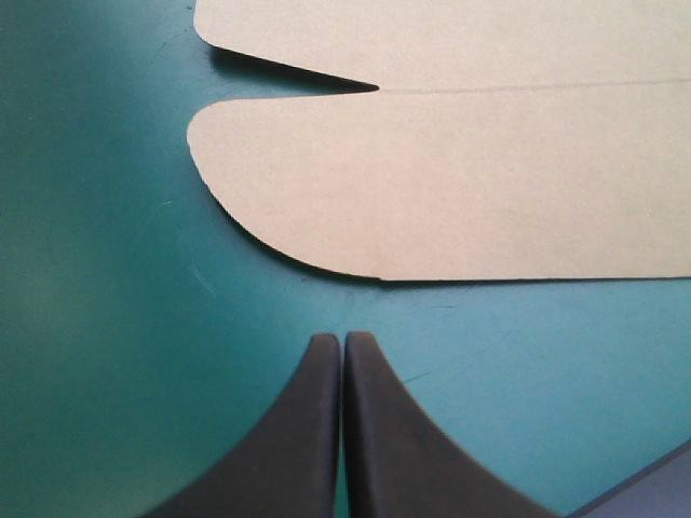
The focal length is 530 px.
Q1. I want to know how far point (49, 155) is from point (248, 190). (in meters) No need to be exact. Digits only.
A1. 0.11

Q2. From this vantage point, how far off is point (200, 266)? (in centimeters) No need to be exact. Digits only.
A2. 24

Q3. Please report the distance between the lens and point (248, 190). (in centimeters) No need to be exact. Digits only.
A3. 25

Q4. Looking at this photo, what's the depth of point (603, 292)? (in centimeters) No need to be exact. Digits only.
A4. 22

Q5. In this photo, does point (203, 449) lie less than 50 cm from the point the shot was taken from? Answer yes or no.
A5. yes

